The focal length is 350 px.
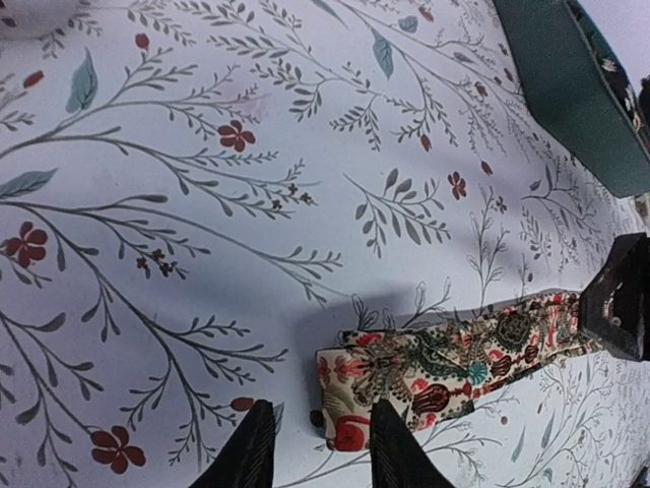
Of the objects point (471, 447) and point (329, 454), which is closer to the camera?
point (329, 454)

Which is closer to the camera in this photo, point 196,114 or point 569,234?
point 196,114

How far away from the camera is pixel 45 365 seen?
84 mm

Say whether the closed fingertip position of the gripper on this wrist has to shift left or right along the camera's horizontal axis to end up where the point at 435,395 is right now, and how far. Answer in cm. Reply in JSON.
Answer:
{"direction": "right", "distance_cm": 4.2}

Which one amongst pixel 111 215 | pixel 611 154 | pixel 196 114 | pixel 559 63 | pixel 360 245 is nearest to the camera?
pixel 111 215

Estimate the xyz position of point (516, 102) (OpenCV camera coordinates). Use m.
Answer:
(0.176, -0.123, 0.263)

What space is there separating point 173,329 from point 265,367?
0.036 metres

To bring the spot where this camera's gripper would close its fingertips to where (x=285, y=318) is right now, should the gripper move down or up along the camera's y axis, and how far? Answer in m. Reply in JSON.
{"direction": "up", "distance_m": 0.022}

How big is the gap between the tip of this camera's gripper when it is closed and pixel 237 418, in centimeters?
3.7

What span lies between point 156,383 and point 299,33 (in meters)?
0.174

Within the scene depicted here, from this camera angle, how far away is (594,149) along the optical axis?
0.283 meters

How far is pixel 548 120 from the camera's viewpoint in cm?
26.4

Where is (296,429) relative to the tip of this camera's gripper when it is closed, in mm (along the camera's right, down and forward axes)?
(-10, 21, 26)

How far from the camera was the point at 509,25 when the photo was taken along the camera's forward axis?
29.1 cm

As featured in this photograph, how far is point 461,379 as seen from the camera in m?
0.121

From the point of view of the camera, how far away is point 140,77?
118mm

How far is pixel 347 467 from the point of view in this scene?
125 millimetres

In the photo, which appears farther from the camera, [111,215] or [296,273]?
[296,273]

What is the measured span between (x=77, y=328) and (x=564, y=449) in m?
0.345

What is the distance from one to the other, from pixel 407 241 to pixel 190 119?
0.112 metres

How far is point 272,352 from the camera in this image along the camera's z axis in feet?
0.402

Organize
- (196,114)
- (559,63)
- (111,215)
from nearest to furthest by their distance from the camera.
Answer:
(111,215)
(196,114)
(559,63)

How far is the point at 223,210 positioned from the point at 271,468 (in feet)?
0.294

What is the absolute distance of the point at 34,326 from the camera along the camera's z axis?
85 millimetres

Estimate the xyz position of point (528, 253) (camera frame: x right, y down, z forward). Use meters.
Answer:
(0.147, 0.010, 0.216)

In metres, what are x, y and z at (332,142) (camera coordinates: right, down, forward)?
(0.005, -0.044, 0.155)

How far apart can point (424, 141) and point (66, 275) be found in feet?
0.598
